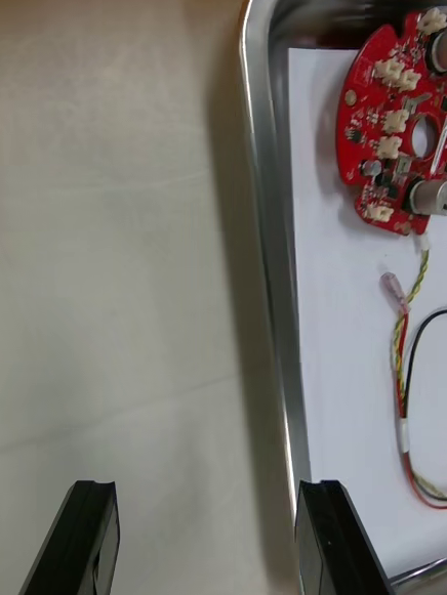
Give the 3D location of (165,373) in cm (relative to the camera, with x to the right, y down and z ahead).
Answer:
(-2.6, 3.4, 18.1)

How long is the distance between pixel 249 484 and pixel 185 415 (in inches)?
2.17

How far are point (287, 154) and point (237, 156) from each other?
2.6 centimetres

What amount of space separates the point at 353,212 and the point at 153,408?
0.13 meters

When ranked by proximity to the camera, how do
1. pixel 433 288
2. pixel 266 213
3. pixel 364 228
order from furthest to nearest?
pixel 433 288 → pixel 364 228 → pixel 266 213

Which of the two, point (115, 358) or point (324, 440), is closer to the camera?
point (115, 358)

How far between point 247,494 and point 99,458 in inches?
3.13

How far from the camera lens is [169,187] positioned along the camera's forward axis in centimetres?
16.5

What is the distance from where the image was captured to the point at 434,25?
7.25 inches

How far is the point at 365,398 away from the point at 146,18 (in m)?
0.21

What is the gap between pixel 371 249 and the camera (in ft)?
0.69

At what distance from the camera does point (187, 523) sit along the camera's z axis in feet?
0.66

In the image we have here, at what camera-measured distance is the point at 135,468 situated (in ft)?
0.61

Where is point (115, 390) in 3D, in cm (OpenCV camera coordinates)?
(-4.7, 4.1, 17.6)

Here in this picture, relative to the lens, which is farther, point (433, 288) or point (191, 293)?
point (433, 288)

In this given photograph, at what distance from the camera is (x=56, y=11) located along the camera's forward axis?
14.0 cm

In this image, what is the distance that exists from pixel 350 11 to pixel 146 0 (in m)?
0.09

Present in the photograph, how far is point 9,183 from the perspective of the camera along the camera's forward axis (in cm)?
14.6

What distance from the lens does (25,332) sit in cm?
15.9

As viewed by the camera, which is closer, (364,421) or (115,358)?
(115,358)

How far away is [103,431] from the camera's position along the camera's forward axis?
6.99 inches

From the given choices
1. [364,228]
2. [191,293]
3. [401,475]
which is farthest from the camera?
[401,475]

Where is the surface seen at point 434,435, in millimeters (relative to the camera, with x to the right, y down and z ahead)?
(129, 85, 251)
